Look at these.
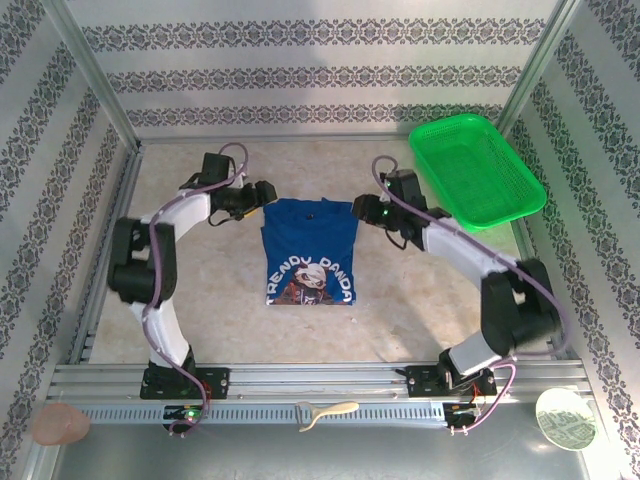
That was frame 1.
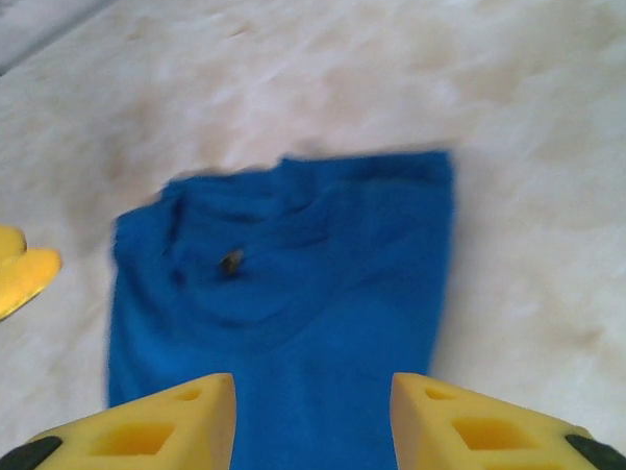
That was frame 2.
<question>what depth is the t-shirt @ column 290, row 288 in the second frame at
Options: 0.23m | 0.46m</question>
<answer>0.23m</answer>
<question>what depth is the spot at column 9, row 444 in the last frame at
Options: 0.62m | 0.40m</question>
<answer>0.40m</answer>
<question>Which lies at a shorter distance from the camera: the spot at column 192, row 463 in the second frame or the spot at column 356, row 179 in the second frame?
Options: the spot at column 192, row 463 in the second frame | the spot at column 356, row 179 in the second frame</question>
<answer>the spot at column 192, row 463 in the second frame</answer>
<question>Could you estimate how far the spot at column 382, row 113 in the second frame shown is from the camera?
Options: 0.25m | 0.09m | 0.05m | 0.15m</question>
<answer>0.25m</answer>
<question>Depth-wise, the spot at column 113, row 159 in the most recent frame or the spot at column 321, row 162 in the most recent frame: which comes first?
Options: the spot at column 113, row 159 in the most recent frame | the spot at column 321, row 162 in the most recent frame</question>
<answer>the spot at column 321, row 162 in the most recent frame</answer>
